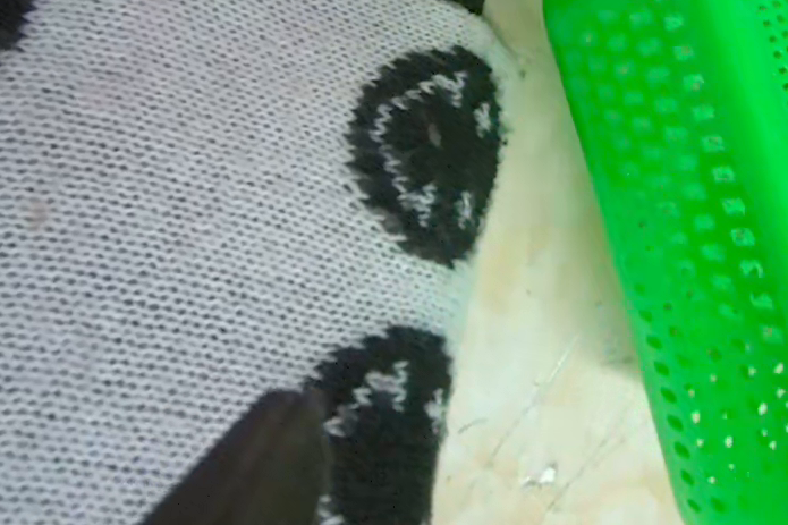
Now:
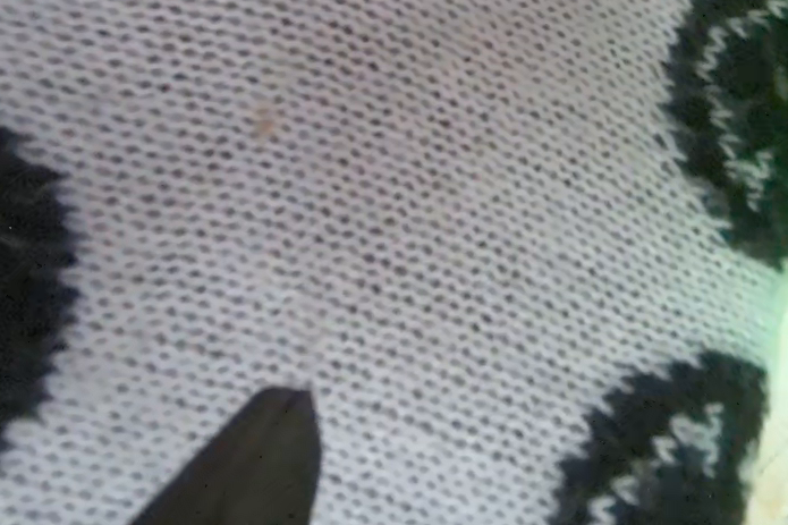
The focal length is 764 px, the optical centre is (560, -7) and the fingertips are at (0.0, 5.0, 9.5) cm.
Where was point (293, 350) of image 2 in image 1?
[72, 378]
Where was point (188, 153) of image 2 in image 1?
out of view
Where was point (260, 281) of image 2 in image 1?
[43, 332]
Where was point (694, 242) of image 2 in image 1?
[378, 253]
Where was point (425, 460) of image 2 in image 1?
[181, 438]
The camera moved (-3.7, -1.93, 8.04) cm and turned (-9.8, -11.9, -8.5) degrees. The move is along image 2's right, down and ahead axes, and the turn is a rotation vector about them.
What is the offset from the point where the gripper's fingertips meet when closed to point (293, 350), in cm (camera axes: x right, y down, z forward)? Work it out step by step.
In image 1: (72, 378)
Lens distortion: small
Corrected for the turn = (72, 378) rotated by (9.8, 11.9, 8.5) degrees = (258, 144)
Shift in y = 144 - 350 = -206 px
Pixels from centre = 144 - (-7) = 151 px
Depth = (focal length · move down - pixels from centre · move ahead) / shift = (764 · (-1.93) - 151 · 8.04) / (-206) = (-1474.52 - 1214.04) / (-206) = -2688.56 / (-206) = 13.1 cm
Right of the camera ≈ -4.6 cm
Down from the camera ≈ 5.7 cm
From the fingertips = (right, down, depth) - fingertips = (-4.6, 5.7, 13.1) - (0.0, 5.0, 9.5) = (-4.6, 0.7, 3.6) cm
Between the fingers? no
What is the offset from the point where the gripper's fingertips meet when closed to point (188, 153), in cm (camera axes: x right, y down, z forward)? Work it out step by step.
In image 1: out of view, so can't triangulate
Estimated depth ≈ 12.1 cm
Right of the camera = (x - centre x) · depth / focal length = (188 - 560) · 12.1 / 764 = -5.9 cm
Down from the camera = (y - centre y) · depth / focal length = (153 - (-7)) · 12.1 / 764 = 2.5 cm
From the fingertips = (right, down, depth) - fingertips = (-5.9, 2.5, 12.1) - (0.0, 5.0, 9.5) = (-5.9, -2.5, 2.6) cm
Between the fingers? no
